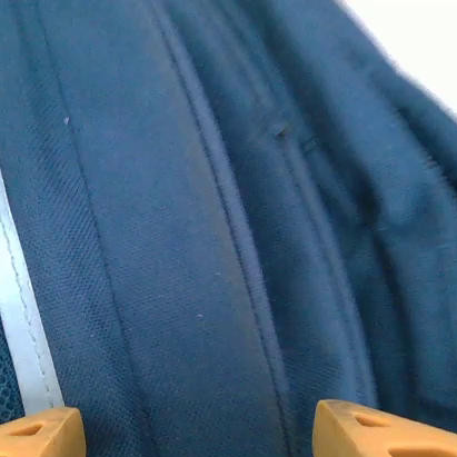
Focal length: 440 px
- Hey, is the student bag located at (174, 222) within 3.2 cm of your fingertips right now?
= Nope
